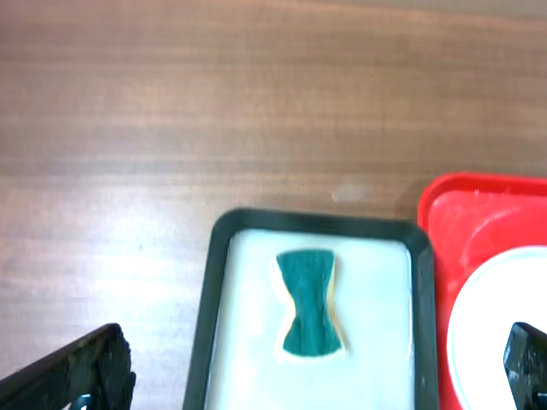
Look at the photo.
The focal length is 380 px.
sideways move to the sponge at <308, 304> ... 0.7 centimetres to the left.
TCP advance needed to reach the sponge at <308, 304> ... 17.2 centimetres.
